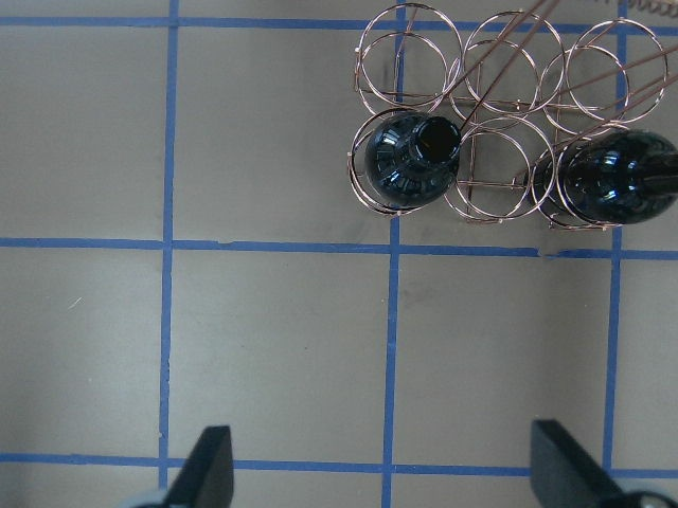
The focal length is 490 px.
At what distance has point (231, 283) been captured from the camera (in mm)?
530

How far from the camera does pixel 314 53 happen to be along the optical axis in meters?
0.52

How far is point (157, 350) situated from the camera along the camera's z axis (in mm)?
532

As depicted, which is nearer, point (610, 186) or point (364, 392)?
point (610, 186)

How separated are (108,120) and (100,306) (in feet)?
0.66

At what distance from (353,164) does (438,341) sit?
0.21m

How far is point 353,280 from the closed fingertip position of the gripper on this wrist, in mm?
370

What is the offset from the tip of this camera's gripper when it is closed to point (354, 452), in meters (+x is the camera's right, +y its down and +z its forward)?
(-0.001, 0.160, 0.373)

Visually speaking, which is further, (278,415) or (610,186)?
(278,415)

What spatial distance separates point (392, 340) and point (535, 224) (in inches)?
7.77

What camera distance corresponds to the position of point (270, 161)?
20.71 inches

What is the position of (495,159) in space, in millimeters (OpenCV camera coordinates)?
(160, -98, 523)

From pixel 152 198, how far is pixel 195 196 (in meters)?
0.05

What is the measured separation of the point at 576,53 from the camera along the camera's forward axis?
52.0cm

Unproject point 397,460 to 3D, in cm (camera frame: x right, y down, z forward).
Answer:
(5.7, 22.9, 53.2)

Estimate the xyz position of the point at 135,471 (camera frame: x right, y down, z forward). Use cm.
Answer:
(-23.1, 24.2, 53.5)

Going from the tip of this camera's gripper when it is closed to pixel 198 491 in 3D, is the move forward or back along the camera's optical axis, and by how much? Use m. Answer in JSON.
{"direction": "back", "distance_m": 0.049}

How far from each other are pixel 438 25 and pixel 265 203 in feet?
0.87

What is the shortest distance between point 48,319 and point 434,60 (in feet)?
1.65

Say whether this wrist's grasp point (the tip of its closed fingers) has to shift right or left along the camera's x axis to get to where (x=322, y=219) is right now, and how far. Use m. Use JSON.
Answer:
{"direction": "left", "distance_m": 0.035}

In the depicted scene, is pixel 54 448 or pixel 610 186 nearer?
pixel 610 186

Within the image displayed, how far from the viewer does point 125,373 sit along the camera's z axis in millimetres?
533

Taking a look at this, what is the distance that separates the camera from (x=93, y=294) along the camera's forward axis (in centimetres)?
53.1

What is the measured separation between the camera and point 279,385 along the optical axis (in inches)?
20.94

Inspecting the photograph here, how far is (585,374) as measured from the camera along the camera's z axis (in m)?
0.53
